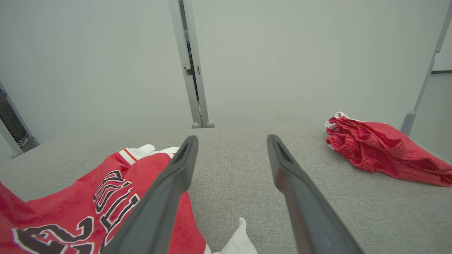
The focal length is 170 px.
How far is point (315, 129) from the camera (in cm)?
43.3
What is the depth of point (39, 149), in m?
0.474
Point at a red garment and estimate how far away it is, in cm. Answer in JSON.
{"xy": [379, 149], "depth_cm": 26.8}
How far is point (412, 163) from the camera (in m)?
0.247
